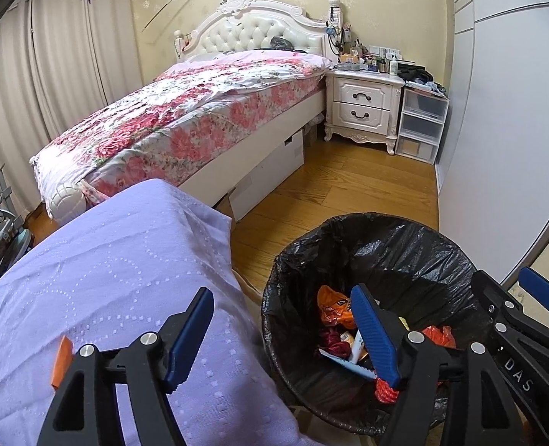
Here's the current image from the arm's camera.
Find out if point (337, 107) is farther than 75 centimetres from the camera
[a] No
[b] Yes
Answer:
[b]
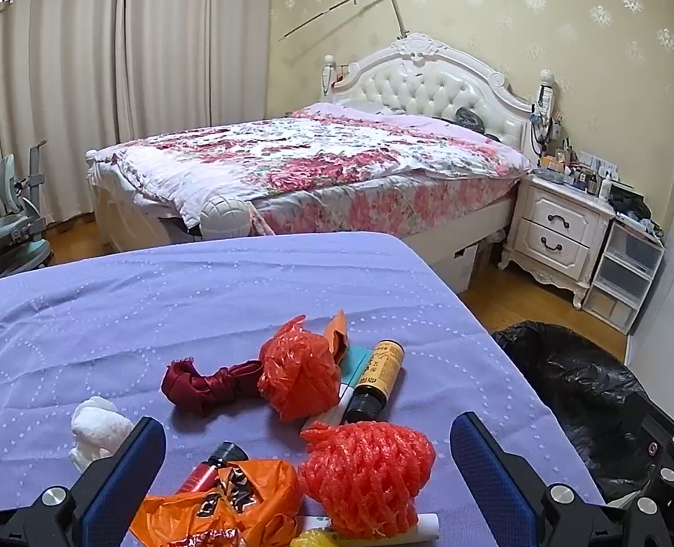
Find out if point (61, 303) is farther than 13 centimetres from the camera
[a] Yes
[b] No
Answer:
[a]
